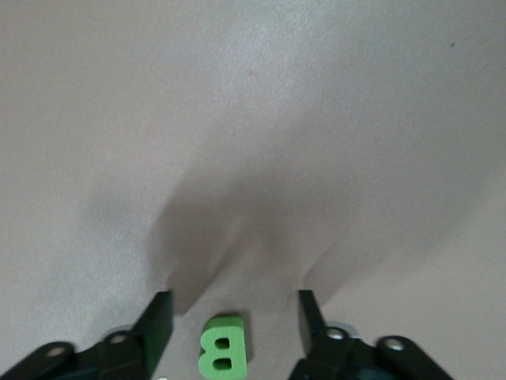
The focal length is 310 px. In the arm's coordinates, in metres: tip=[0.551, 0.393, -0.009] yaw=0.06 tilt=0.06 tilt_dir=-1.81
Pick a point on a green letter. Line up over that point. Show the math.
Green letter: pixel (222, 362)
Going straight down, the gripper lands at: (234, 302)
Offset right in the picture ~ -0.007 m
Offset up in the picture ~ -0.029 m
Picture right, in the arm's axes = (cos(yaw), sin(yaw)) = (cos(0.06), sin(0.06)) = (0.998, 0.060)
Picture up, in the arm's axes = (-sin(yaw), cos(yaw)) = (-0.060, 0.998)
Move = offset right * picture right + offset up * picture up = -0.007 * (0.998, 0.060) + (-0.029) * (-0.060, 0.998) = (-0.005, -0.029) m
Goal = tip + move = (0.551, 0.393) + (-0.005, -0.029) = (0.546, 0.364) m
Length of the move = sqrt((-0.005)**2 + (-0.029)**2) = 0.029 m
Lined up to begin with (within 0.02 m)? 0.029 >= 0.02, so no
